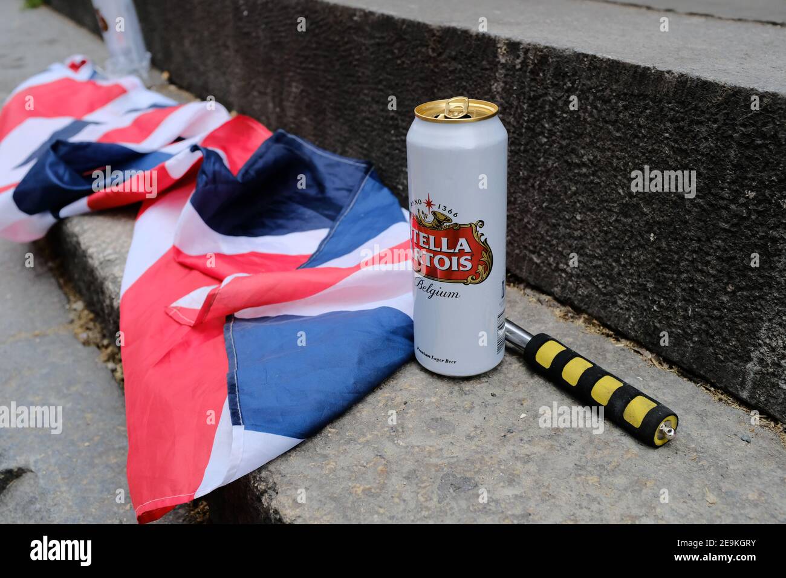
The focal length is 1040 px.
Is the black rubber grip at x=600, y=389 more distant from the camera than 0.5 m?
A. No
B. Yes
B. Yes
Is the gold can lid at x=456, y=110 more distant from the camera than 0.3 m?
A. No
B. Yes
B. Yes
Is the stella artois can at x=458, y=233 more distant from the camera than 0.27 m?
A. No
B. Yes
B. Yes
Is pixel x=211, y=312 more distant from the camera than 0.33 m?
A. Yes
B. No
A. Yes
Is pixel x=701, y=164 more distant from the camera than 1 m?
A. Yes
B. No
B. No
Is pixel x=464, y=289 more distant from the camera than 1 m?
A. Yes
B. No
B. No
